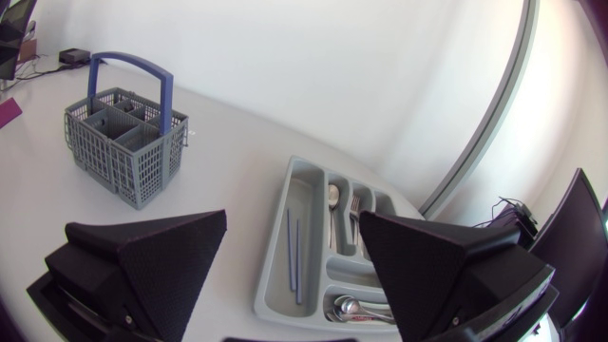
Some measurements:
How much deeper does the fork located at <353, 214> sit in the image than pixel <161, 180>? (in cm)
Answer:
16.0 centimetres
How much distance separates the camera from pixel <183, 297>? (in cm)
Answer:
6.4 centimetres
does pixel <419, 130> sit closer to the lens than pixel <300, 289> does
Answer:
no
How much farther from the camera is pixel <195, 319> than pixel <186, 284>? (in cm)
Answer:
12.2 centimetres
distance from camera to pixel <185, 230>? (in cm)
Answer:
7.1 centimetres
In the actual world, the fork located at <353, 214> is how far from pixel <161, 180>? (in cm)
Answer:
40.4 centimetres
